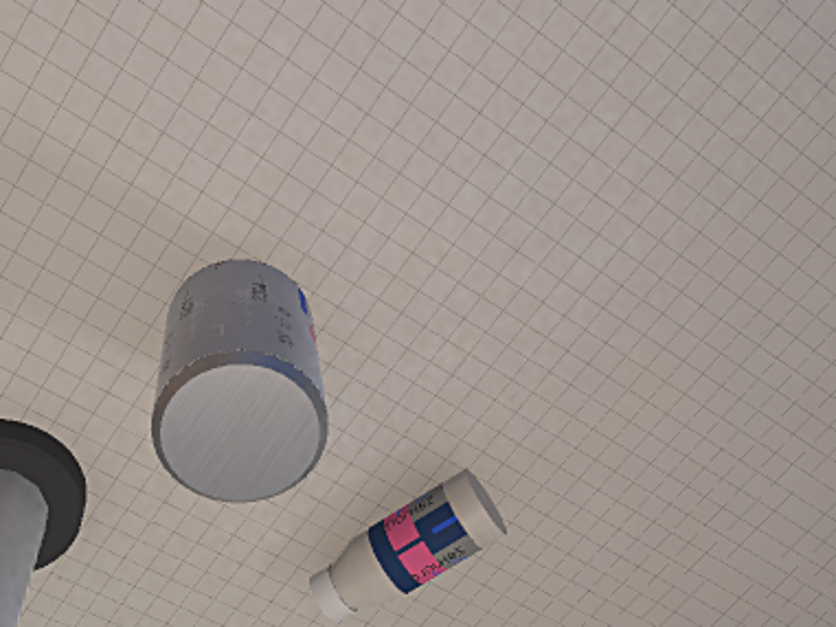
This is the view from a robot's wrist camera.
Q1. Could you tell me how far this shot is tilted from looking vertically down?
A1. Approximately 26°.

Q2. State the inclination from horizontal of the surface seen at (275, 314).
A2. Approximately 90°.

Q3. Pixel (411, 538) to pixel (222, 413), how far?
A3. Approximately 0.174 m.

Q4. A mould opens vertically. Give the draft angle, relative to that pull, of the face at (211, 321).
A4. Approximately 0°.

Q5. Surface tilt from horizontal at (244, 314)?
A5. Approximately 90°.

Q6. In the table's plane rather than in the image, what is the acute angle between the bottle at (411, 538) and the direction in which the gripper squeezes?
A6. Approximately 35°.

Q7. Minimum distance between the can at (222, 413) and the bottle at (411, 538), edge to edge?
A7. Approximately 0.101 m.

